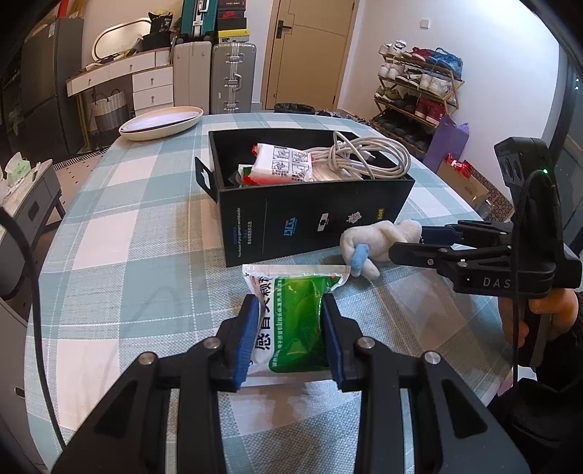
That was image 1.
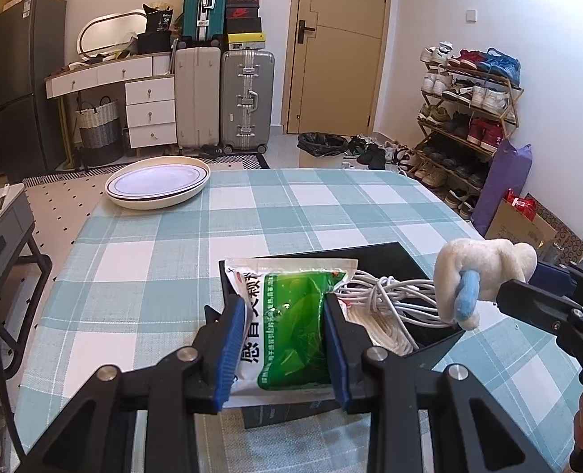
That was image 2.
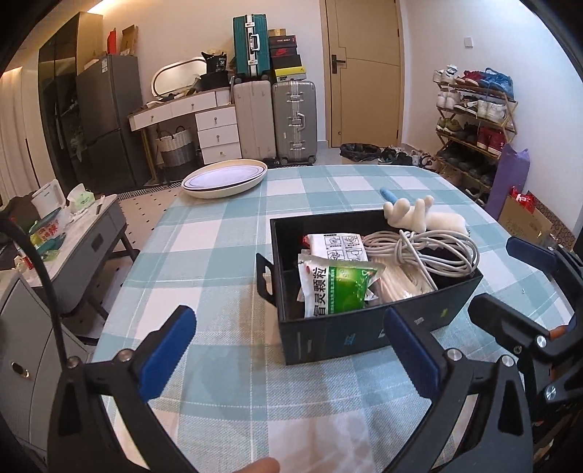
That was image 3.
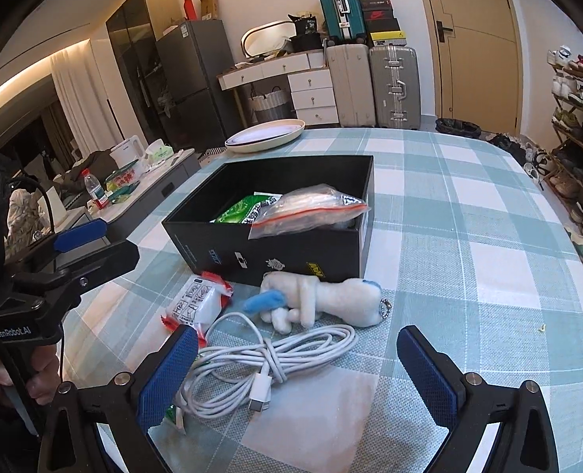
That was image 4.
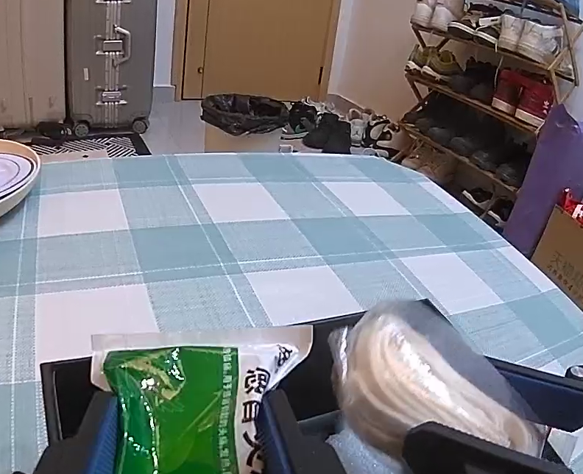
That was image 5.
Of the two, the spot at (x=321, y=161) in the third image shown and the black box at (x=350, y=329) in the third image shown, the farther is the spot at (x=321, y=161) in the third image shown.
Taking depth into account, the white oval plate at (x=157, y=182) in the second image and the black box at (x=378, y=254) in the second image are 39.7 centimeters apart.
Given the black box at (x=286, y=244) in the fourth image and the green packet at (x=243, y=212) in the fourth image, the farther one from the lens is the green packet.
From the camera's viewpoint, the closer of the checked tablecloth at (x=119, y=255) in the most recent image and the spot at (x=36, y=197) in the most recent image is the checked tablecloth at (x=119, y=255) in the most recent image.
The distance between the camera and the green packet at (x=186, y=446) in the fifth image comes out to 10.5 centimeters.
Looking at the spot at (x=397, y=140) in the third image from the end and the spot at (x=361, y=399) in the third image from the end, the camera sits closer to the spot at (x=361, y=399) in the third image from the end.
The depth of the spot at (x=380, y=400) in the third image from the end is 13.7 centimeters.
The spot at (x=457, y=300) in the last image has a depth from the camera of 36.4 centimeters.
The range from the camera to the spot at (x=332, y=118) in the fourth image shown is 178.0 centimeters.
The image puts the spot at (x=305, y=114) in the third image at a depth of 159.0 centimeters.
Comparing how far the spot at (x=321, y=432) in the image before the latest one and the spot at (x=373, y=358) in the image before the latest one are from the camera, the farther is the spot at (x=373, y=358) in the image before the latest one.
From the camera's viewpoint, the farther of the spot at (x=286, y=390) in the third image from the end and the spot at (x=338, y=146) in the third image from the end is the spot at (x=338, y=146) in the third image from the end.
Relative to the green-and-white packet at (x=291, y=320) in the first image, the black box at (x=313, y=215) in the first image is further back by 5.5 centimeters.
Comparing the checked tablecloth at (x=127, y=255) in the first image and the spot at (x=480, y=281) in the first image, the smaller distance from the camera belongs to the spot at (x=480, y=281) in the first image.
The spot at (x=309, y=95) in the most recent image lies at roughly 261.8 centimeters from the camera.
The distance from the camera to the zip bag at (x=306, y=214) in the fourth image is 15.3 centimeters.
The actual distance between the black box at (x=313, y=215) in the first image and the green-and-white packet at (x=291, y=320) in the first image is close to 8.5 centimeters.
